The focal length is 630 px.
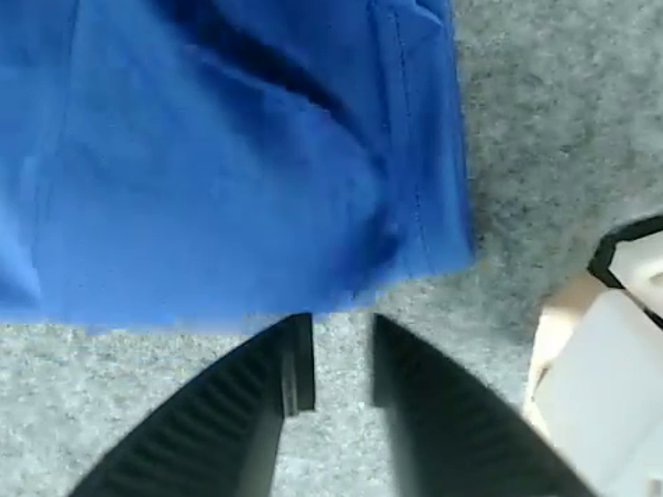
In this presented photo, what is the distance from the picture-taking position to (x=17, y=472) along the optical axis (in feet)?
0.764

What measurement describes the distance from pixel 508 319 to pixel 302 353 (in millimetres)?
91

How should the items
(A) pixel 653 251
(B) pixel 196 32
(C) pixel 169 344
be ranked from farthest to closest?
(C) pixel 169 344
(A) pixel 653 251
(B) pixel 196 32

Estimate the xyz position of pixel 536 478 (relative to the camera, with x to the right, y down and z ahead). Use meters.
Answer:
(0.028, 0.031, 0.087)

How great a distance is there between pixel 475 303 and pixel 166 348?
0.100 meters

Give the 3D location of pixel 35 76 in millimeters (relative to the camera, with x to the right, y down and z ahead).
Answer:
(-70, -41, 152)

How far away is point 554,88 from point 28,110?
0.429ft

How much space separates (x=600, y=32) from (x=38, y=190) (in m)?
0.145

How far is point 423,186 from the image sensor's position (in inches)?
6.21

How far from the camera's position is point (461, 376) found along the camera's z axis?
4.44 inches

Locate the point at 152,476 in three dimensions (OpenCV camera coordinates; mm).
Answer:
(-24, 31, 89)

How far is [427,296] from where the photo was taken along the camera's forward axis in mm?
192

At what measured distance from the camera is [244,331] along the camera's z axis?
0.204m

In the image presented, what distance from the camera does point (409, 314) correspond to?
7.71 inches

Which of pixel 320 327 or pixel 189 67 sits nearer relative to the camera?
pixel 189 67

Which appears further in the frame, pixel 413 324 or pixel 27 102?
pixel 413 324

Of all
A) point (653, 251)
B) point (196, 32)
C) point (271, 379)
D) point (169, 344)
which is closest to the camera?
point (271, 379)

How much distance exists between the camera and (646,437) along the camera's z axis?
0.482 ft

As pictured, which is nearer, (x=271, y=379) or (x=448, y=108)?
(x=271, y=379)

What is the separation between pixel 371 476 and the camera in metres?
0.227

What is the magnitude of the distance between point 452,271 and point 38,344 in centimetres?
13.5

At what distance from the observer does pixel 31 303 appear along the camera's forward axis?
0.173 metres

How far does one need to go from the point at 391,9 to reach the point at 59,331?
14.5 centimetres
